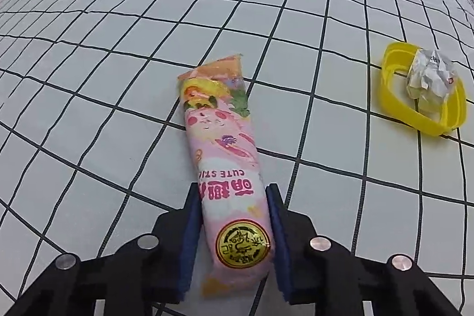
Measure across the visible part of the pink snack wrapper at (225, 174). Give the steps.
True size ≈ 2.6 cm
Edges: (198, 178), (259, 171)
Apparent size = sqrt((259 - 198)^2 + (178 - 171)^2) = 61 px
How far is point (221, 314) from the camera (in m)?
0.098
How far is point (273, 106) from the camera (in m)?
0.162
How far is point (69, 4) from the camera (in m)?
0.250
